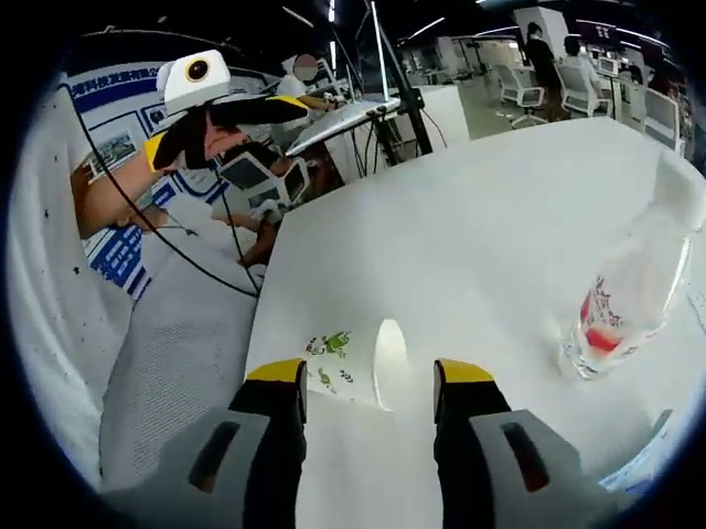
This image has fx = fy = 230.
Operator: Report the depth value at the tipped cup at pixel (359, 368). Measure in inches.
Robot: 5.6 in
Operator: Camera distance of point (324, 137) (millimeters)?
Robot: 428 mm
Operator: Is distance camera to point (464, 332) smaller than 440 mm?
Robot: yes
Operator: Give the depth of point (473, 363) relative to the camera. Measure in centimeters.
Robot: 16.7 cm
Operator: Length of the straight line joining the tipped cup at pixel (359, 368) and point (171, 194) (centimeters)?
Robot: 186.2 cm
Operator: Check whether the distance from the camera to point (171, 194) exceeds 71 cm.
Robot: yes
